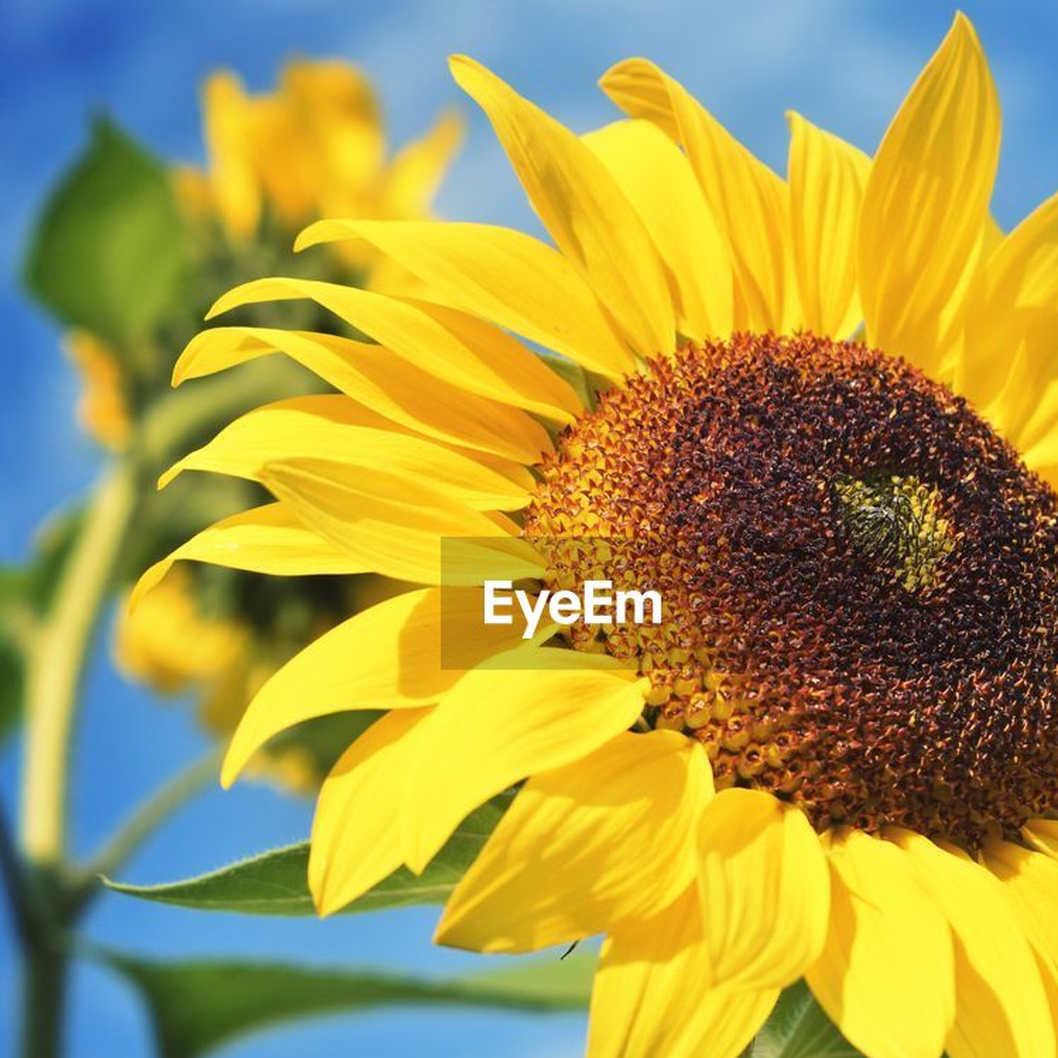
closer one (the blurred background sunflower at pixel (233, 245), the yellow petal at pixel (376, 387))	The yellow petal.
true length of the blurred background sunflower at pixel (233, 245)	25.1 cm.
which farther the sunflower at pixel (848, 623) vs the green leaf at pixel (318, 992)	The green leaf.
object length the yellow petal at pixel (376, 387)	6.5 cm.
